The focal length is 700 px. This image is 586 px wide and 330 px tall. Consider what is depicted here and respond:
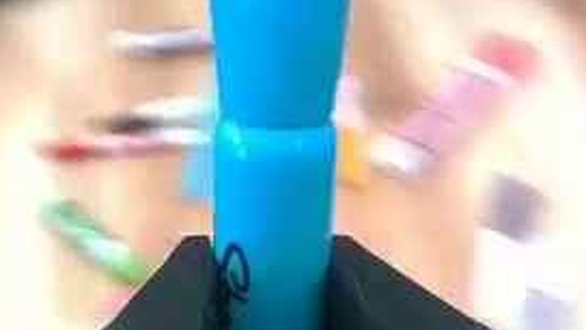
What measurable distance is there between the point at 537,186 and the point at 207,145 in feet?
0.712

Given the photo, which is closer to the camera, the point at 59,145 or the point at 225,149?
the point at 225,149

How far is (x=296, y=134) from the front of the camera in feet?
0.290

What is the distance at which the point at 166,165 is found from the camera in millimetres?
505

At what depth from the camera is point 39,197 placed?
523 millimetres

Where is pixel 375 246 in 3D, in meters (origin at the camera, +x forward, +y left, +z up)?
(0.429, -0.047, -0.048)

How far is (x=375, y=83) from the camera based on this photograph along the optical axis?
1.612 feet

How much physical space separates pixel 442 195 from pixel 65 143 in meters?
0.292

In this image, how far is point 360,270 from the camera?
3.69 inches

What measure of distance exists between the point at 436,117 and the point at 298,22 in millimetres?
391

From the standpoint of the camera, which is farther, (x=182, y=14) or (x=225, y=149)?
(x=182, y=14)

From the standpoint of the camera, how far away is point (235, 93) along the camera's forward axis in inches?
3.46

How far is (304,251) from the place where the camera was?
0.094m

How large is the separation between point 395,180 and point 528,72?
0.109 m

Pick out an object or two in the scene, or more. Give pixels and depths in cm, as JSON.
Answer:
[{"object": "light blue marker", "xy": [278, 117], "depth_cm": 8.7}]

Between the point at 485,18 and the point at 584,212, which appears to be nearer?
the point at 584,212

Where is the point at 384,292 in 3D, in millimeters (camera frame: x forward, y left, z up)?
(87, -11, -15)

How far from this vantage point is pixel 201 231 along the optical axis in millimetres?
468
